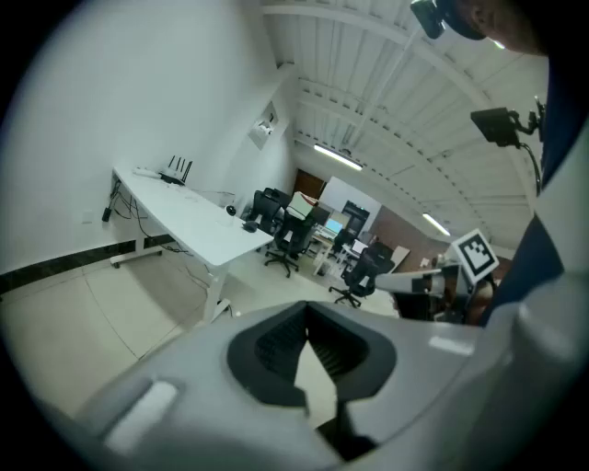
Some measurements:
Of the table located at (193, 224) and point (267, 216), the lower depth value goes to the table located at (193, 224).
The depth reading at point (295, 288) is 6.1 ft.
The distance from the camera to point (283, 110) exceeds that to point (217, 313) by 2.8 ft.
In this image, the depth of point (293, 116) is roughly 6.8 ft.
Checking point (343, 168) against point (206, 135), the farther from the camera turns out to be point (343, 168).
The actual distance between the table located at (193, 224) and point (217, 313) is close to 2.5 ft.
